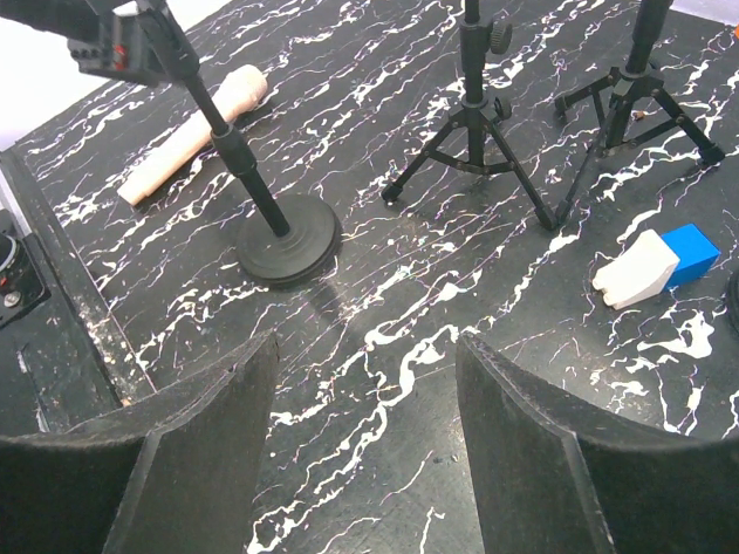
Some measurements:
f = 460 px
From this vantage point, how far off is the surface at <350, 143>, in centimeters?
53.5 cm

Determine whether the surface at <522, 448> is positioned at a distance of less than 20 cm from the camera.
Yes

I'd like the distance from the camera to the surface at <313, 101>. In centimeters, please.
59.2 cm

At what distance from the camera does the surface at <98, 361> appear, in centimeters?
45.5 cm

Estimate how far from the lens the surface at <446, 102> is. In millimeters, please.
537 mm

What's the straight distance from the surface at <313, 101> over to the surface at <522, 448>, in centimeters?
57.9 cm

